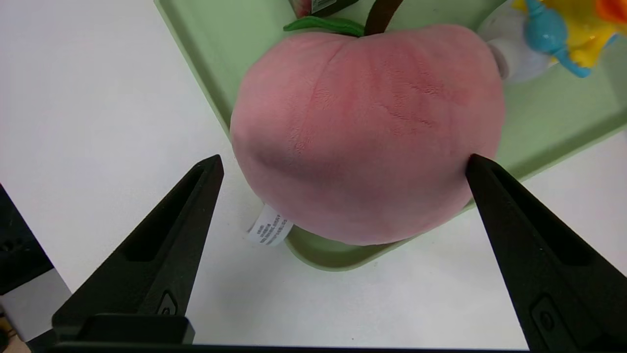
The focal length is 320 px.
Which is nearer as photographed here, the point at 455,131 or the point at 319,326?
the point at 455,131

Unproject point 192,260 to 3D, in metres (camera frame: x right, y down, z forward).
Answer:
(-0.038, 0.024, 0.098)

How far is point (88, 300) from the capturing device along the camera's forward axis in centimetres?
6.7

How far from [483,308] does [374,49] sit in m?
0.183

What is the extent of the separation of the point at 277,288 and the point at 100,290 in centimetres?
14.2

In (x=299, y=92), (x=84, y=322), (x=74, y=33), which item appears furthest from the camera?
(x=74, y=33)

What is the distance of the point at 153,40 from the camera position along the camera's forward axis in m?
0.186

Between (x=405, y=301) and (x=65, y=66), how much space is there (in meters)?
0.252

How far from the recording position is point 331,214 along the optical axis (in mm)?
133

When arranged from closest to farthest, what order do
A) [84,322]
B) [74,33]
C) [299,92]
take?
1. [84,322]
2. [299,92]
3. [74,33]

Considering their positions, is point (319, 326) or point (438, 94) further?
point (319, 326)

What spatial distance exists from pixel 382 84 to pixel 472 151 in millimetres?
48

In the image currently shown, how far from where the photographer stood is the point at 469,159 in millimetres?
131

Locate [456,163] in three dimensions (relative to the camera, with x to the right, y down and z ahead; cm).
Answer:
(5.7, -0.7, 13.0)

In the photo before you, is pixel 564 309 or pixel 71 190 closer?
pixel 564 309

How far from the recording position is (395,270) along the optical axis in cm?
20.5

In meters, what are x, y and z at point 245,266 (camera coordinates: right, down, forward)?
(-0.044, 0.054, 0.200)

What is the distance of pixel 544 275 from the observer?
80 millimetres

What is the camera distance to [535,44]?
15.5cm

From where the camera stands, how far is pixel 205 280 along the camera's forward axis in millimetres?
200

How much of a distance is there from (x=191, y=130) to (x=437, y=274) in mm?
180

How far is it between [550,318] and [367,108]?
0.269 ft

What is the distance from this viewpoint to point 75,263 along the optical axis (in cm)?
19.6
